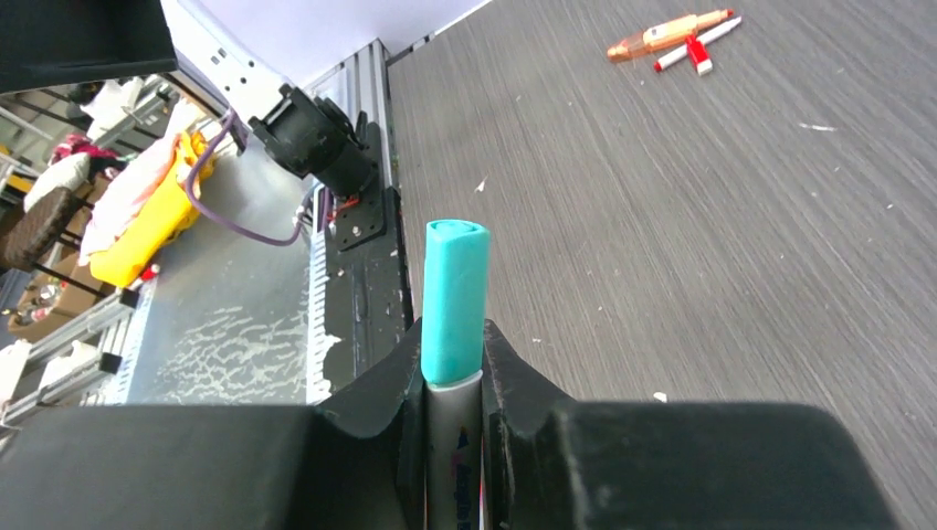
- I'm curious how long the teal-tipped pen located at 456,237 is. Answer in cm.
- I'd guess 3.2 centimeters.
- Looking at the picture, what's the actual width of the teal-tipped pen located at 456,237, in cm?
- Best guess: 1.2 centimeters.
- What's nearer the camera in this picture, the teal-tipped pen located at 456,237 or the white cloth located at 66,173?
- The teal-tipped pen is closest.
